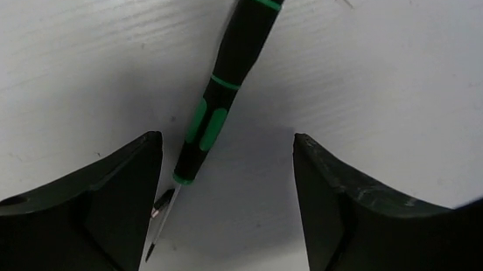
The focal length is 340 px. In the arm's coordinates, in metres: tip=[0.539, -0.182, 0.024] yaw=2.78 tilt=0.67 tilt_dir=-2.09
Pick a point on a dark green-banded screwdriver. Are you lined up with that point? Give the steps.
Dark green-banded screwdriver: pixel (231, 76)
Where the gripper would land, going straight down: (225, 137)
Offset right in the image ≈ 0.002 m
Offset up in the image ≈ 0.029 m
Image right, in the arm's axes = (cos(yaw), sin(yaw)) = (cos(2.78), sin(2.78)) = (-0.935, 0.354)
Image up, in the arm's axes = (-sin(yaw), cos(yaw)) = (-0.354, -0.935)
Move = offset right × image right + offset up × image up = 0.002 × (-0.935, 0.354) + 0.029 × (-0.354, -0.935) = (-0.012, -0.026) m
Goal = tip + move = (0.539, -0.182) + (-0.012, -0.026) = (0.527, -0.208) m
Distance to move = √((-0.012)² + (-0.026)²) = 0.029 m
Lined up (within 0.02 m)? 0.029 ≥ 0.02, so no
